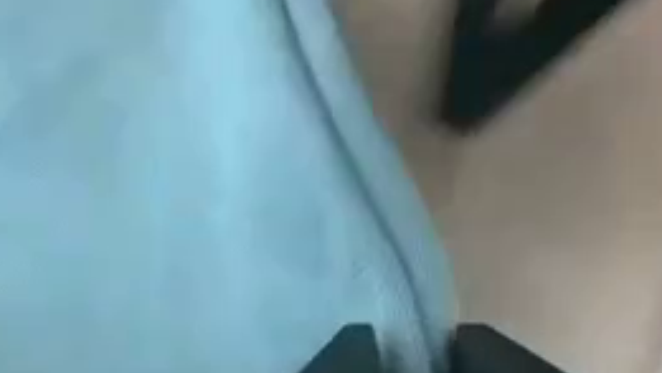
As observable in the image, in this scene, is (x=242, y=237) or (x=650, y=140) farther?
(x=650, y=140)

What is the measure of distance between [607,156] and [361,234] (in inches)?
2.06

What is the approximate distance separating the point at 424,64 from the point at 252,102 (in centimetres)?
3.8

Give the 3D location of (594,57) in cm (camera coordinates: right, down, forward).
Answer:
(4.9, -2.4, 15.4)

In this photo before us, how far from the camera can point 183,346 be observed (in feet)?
0.404

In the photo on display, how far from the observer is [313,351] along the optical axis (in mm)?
120

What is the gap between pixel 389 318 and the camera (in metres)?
0.117

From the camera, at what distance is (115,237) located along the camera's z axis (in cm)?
13.0

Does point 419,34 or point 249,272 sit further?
point 419,34

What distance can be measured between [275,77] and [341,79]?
10 millimetres

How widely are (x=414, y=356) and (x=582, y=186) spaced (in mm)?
50

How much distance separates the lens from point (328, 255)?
12.2 centimetres

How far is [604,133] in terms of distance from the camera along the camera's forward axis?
0.484 ft

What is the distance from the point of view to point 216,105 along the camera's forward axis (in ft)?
0.439

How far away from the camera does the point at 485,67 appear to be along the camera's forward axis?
0.118 metres

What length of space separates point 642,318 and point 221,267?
2.72 inches

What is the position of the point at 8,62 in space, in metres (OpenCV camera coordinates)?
(-0.054, -0.021, 0.139)

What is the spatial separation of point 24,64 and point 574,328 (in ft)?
0.332

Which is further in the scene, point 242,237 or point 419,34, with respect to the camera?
point 419,34

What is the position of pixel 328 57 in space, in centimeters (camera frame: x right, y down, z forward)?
(0.0, -2.1, 13.3)

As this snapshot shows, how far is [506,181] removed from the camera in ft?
0.474
